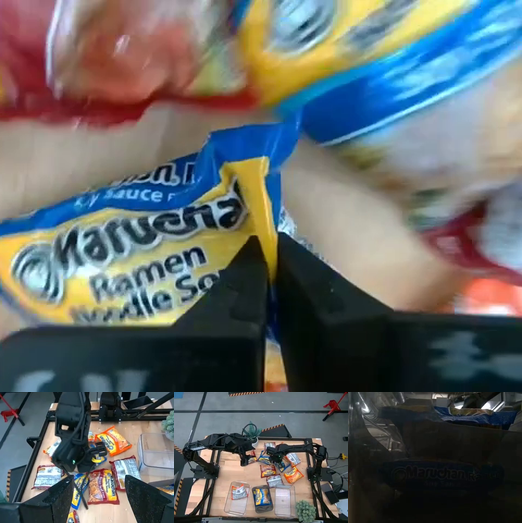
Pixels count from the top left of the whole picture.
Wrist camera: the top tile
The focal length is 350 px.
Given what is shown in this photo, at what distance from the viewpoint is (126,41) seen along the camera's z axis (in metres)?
0.093

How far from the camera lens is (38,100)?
0.098 metres

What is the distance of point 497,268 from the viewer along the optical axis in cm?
14.9

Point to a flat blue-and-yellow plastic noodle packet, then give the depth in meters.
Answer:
(125, 267), 0.110 meters

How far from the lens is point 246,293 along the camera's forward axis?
0.227ft

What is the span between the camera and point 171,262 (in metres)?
0.109

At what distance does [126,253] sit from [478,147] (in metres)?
0.110

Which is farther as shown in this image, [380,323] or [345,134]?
[345,134]

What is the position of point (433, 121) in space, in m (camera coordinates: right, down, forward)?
(0.047, -0.020, 0.101)

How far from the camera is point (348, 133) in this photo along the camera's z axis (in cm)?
10.6

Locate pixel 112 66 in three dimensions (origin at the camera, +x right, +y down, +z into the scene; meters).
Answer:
(-0.041, -0.036, 0.094)

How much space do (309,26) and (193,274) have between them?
7.8 centimetres

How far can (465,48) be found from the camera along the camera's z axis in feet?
0.307

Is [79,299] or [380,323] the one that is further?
[79,299]

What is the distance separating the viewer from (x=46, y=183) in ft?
0.426

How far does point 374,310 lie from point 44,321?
109 millimetres

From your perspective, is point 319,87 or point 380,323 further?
point 319,87

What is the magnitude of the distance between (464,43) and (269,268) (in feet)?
0.244
